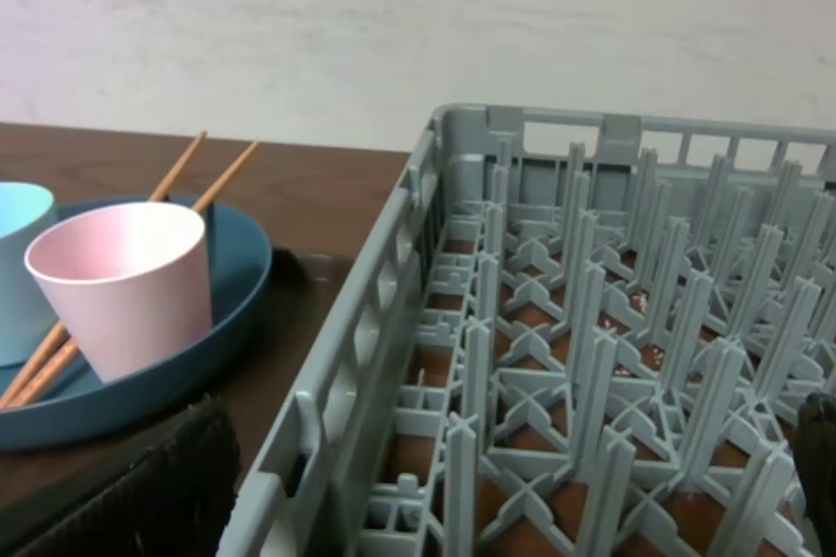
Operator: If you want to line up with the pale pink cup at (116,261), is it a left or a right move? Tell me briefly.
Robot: Left, no doubt.
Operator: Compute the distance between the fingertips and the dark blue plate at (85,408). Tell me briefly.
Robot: 24.5 centimeters away.
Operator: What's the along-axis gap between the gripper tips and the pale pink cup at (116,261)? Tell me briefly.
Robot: Approximately 19.8 centimeters.
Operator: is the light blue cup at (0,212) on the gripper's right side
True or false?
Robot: false
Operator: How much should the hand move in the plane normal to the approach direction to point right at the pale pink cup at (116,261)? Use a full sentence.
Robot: Move the gripper 20.9 centimeters to the left and 6.6 centimeters down.
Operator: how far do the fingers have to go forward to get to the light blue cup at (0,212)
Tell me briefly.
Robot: Estimated 21.8 centimeters.
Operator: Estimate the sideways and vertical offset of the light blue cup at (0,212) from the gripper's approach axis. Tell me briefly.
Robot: It's 28.2 centimeters to the left and 4.6 centimeters down.
